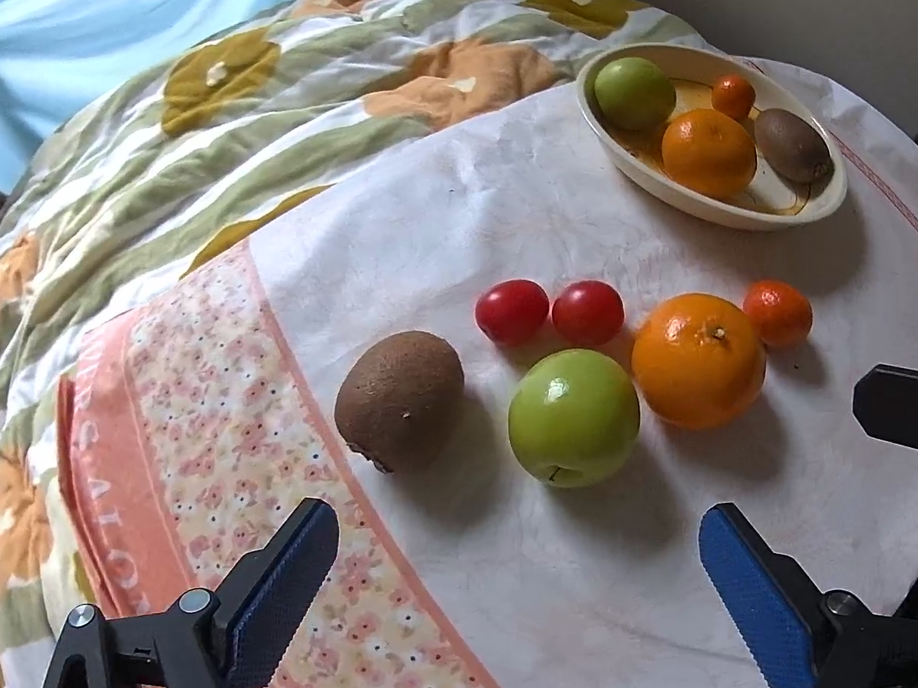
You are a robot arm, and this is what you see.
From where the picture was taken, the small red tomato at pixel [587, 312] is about 20.8cm away.
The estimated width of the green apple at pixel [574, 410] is 5.0cm.
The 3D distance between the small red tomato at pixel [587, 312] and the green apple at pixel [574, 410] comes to 6.1cm.
